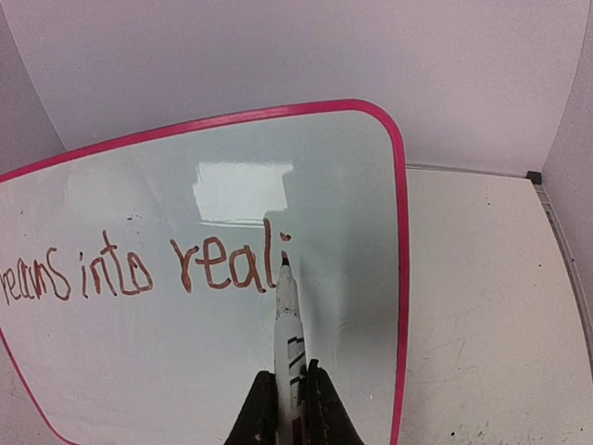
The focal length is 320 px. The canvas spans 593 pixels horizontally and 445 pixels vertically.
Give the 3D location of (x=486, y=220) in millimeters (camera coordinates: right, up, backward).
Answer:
(289, 6, -409)

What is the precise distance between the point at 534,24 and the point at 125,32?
684 mm

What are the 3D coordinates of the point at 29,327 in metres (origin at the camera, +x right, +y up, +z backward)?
(-0.226, -0.090, -0.203)

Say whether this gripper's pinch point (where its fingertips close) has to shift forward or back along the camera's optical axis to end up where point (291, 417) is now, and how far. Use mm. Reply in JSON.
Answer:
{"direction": "back", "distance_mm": 19}

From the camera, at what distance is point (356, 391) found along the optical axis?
0.187 m

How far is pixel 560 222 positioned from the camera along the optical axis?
0.393m

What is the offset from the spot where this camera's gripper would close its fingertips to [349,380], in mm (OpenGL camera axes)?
(36, -49, -92)

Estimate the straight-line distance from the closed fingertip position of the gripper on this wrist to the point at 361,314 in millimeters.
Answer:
93

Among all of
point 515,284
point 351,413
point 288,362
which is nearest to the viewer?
point 288,362

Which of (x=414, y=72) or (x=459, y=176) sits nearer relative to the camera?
(x=414, y=72)

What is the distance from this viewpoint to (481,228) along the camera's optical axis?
0.400m

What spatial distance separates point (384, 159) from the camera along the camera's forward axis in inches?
6.39

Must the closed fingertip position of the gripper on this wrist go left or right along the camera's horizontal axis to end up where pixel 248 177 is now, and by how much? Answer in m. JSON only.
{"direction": "left", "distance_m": 0.024}

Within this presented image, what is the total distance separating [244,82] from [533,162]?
0.547 m

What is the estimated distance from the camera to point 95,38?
0.484 m

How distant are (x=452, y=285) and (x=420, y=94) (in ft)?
0.978

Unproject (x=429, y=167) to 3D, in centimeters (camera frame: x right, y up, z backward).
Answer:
(25.2, 10.2, -53.4)

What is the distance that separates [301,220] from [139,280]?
0.356 feet

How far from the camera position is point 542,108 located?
39.1 centimetres

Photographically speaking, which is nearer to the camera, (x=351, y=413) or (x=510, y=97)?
(x=351, y=413)

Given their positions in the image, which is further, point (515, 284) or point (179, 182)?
point (515, 284)

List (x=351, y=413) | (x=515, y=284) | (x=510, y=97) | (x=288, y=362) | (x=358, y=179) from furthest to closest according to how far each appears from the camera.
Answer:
(x=510, y=97)
(x=515, y=284)
(x=351, y=413)
(x=358, y=179)
(x=288, y=362)

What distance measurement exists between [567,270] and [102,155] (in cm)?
55.0

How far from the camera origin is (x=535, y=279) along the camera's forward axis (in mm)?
327

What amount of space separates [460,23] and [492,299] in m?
0.377

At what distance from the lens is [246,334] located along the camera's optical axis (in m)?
0.184

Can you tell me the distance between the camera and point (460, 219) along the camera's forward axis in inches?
16.42
